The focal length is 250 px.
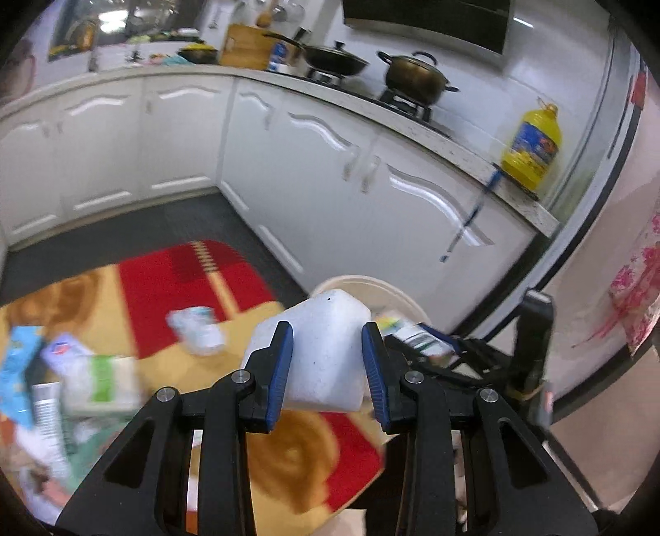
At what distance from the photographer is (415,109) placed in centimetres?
73.5

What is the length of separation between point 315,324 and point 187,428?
0.244ft

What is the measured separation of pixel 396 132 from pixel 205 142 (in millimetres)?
1032

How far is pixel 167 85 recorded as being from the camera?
73.1 cm

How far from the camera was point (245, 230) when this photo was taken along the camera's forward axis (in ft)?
3.951

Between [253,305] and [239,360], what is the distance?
7.9cm

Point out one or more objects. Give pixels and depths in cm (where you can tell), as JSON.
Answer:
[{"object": "yellow oil bottle", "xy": [532, 144]}, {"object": "plain white rectangular box", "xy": [326, 355], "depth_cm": 10.4}, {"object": "dark lidded pot", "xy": [415, 76], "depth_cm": 61.3}, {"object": "countertop", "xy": [413, 124], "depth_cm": 46.7}]

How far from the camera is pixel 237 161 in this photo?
1100mm

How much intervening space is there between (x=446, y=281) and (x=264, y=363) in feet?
1.829

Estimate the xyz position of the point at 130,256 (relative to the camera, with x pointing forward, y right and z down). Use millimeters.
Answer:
(856, -844, -58)

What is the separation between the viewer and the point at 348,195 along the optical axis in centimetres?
69.2

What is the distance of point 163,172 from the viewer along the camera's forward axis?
3.403 feet

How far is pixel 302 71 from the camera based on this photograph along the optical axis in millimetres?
1129

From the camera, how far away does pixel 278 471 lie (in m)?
0.175

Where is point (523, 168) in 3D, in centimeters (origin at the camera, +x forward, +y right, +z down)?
(59.7, 64.6, -33.2)

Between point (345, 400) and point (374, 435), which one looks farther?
point (374, 435)

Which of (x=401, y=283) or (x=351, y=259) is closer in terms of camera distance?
(x=401, y=283)

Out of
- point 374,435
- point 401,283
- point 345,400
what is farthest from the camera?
point 401,283
